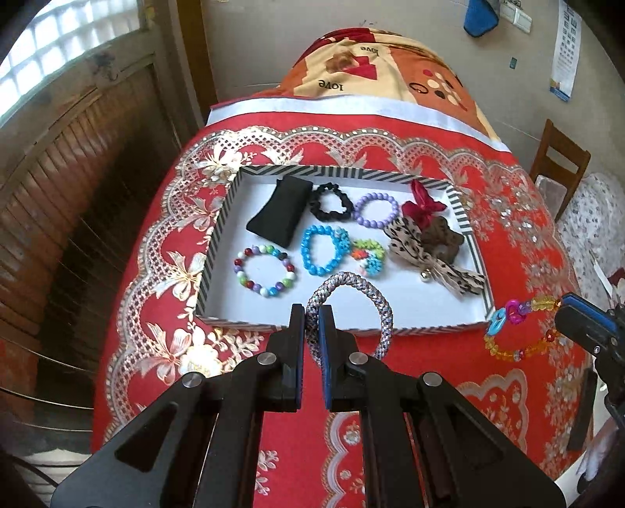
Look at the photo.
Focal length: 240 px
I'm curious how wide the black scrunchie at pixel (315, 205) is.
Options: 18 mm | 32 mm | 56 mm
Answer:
56 mm
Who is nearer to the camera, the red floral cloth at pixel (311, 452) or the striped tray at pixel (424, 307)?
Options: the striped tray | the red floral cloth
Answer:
the red floral cloth
